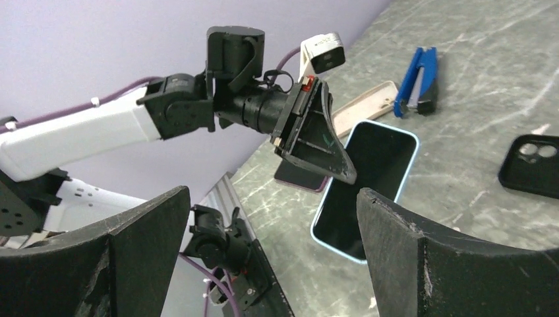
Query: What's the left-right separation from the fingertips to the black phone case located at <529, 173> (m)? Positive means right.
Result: 0.298
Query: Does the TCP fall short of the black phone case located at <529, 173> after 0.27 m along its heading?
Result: No.
